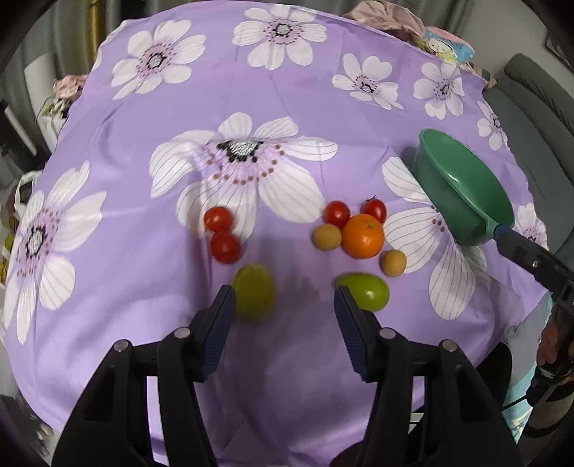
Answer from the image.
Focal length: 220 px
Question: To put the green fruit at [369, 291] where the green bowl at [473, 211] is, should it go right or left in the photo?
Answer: Right.

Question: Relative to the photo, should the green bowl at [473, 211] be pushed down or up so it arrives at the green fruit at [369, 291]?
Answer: Down.

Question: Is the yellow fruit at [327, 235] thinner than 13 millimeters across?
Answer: No.

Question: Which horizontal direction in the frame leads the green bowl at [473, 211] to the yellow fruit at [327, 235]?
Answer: Left.

